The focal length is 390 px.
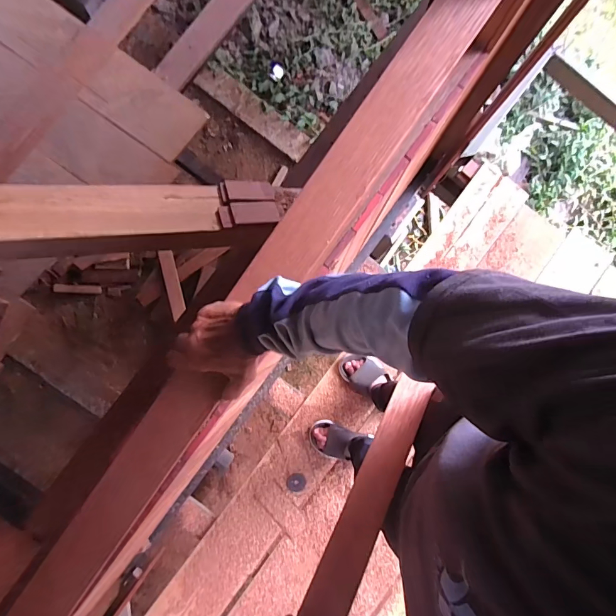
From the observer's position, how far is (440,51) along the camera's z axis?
1.622 ft

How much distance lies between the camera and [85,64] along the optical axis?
49.22 inches

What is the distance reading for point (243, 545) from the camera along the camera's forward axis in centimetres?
121.1

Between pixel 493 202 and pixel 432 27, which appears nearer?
pixel 432 27

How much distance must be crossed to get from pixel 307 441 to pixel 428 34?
1083mm

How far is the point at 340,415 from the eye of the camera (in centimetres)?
125.4

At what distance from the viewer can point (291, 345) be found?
1.300 feet

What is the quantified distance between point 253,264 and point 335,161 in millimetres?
166

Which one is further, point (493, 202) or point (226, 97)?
point (226, 97)

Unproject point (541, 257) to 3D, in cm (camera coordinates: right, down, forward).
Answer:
(80.9, -17.3, 131.9)

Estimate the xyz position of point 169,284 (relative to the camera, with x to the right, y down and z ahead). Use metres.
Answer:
(-0.678, -0.110, 1.979)

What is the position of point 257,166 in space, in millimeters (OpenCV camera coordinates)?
(-262, -734, 2126)

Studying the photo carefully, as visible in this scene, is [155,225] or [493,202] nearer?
[155,225]

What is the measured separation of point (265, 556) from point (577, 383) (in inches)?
52.66

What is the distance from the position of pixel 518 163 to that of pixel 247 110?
149.4cm

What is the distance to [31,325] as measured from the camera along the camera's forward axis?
1.925 meters

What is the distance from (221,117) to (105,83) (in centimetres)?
95.5

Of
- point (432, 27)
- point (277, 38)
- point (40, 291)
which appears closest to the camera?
point (432, 27)

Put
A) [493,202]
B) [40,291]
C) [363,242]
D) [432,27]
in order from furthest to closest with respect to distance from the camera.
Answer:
[40,291], [493,202], [363,242], [432,27]

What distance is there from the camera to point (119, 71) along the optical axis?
123.9cm

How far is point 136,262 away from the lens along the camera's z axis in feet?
6.640

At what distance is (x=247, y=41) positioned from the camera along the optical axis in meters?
2.167

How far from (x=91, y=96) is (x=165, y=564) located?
6.408 ft
